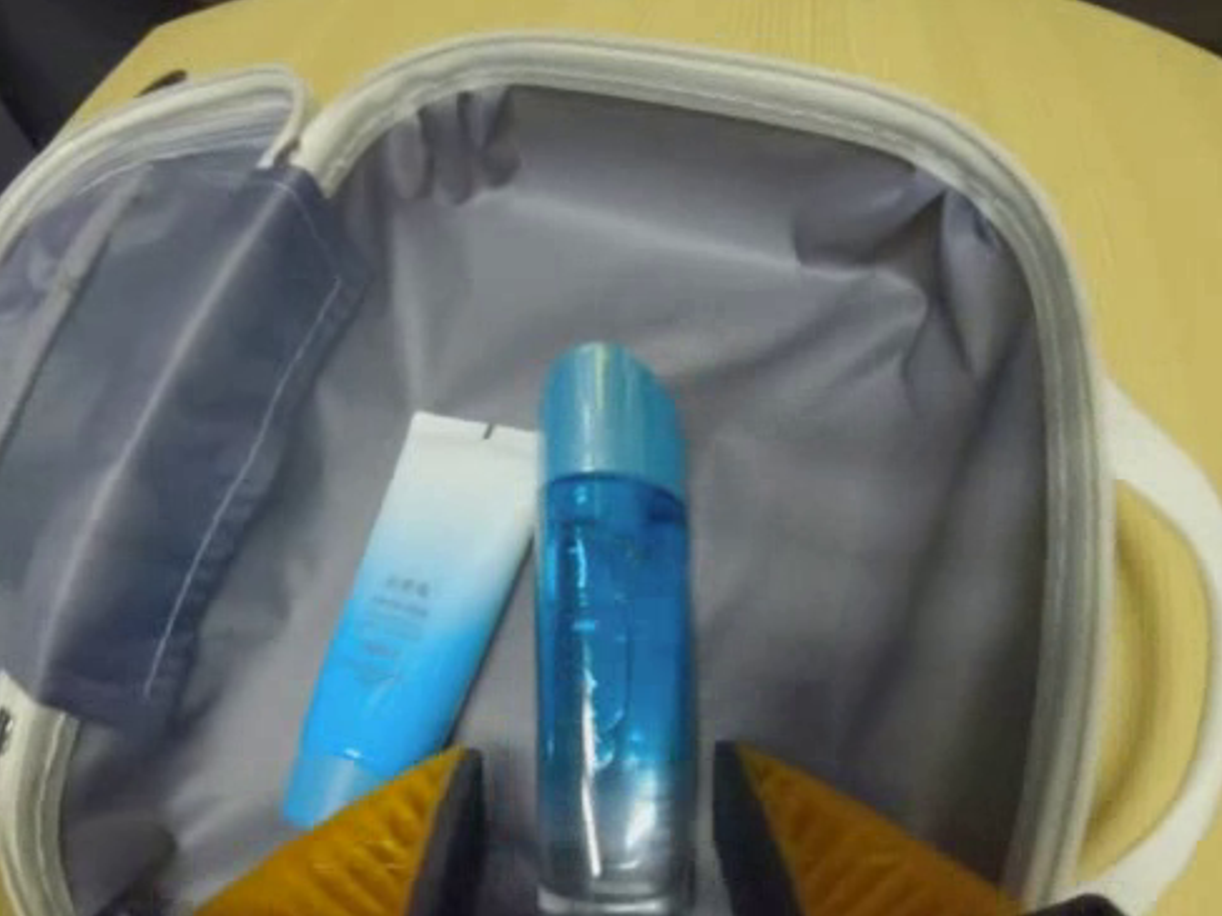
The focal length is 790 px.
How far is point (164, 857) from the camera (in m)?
0.159
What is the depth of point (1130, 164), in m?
0.258
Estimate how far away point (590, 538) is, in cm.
15.3
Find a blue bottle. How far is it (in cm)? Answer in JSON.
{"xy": [611, 435], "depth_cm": 16.4}
